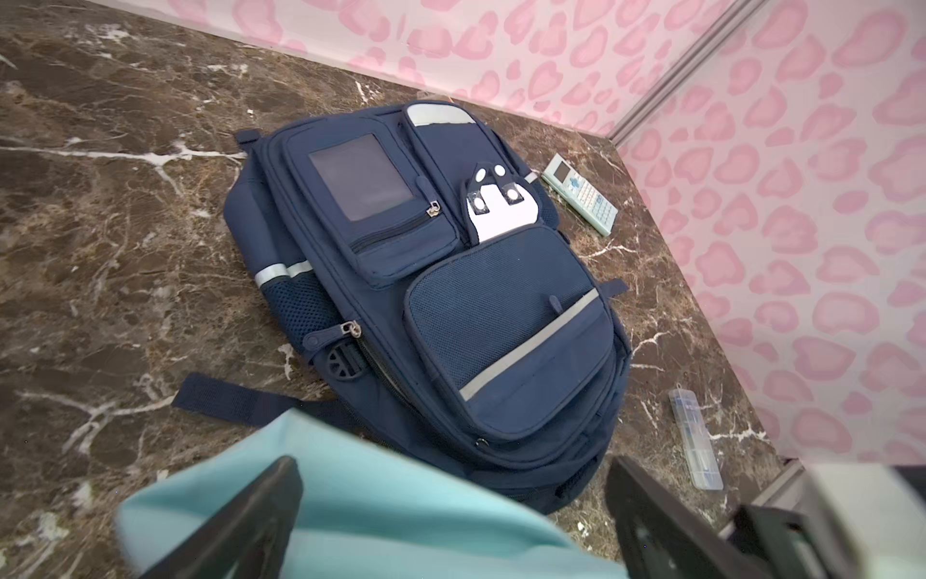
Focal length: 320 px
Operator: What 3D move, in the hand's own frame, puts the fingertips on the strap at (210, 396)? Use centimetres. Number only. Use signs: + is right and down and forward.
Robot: (-18.9, 9.7, 12.8)
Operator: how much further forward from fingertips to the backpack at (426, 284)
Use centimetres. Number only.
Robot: 18.9
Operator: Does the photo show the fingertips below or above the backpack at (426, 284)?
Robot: Below
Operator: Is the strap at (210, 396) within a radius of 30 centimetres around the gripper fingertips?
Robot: Yes
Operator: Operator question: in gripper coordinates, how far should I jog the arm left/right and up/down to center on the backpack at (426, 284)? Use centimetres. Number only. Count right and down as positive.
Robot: (-2.3, 3.5)
